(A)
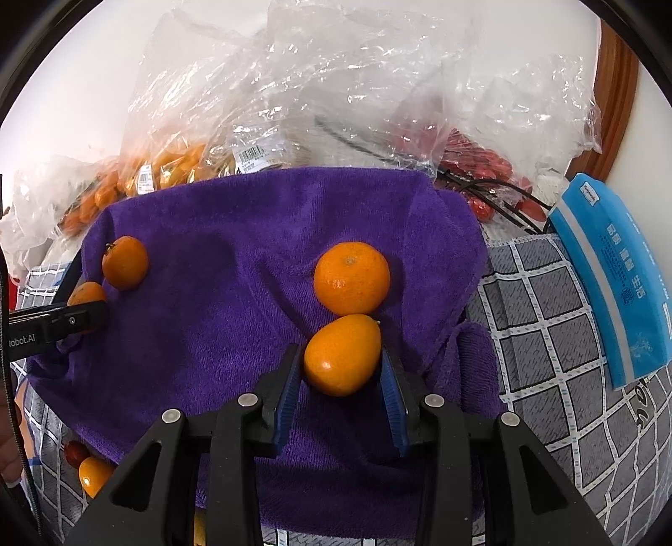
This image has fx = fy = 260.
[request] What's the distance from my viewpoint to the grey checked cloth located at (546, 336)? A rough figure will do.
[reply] roughly 0.12 m
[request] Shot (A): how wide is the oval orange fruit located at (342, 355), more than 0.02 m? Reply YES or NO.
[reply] YES
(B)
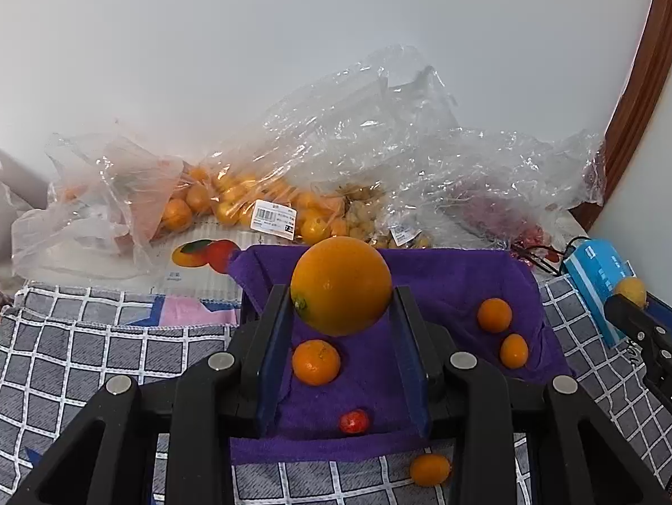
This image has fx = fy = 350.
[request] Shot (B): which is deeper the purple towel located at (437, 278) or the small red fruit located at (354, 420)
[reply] the purple towel
